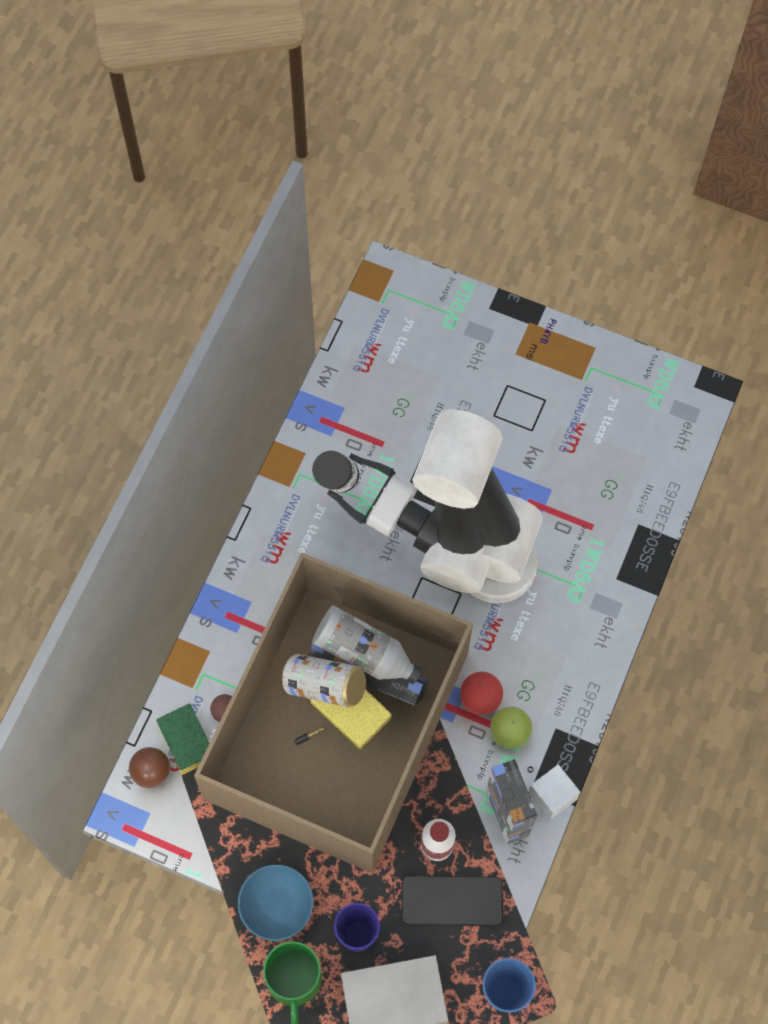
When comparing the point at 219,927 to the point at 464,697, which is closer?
the point at 464,697

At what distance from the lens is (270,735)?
3016 millimetres

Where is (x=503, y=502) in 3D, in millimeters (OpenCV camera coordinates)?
(187, -15, 2865)

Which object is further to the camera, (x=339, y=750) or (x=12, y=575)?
(x=12, y=575)

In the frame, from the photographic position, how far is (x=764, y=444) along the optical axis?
4.00 metres

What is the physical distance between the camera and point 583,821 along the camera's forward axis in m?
3.70

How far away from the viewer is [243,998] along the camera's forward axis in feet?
11.70

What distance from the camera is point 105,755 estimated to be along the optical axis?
351.9 cm

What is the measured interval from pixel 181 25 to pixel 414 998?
209.2 cm

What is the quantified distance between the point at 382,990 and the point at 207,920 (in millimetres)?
872

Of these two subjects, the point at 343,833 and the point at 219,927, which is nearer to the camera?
the point at 343,833

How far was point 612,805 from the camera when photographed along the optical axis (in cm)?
370.9

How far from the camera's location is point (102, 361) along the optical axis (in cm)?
406.1

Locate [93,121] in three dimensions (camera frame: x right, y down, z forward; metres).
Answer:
(-0.680, -0.914, 4.286)

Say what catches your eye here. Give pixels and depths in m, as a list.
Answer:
- cup (357, 926): 2.904 m
- bowl (275, 902): 2.917 m

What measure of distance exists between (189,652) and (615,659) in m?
0.71

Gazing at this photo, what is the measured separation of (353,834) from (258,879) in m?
0.17

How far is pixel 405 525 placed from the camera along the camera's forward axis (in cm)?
297.3
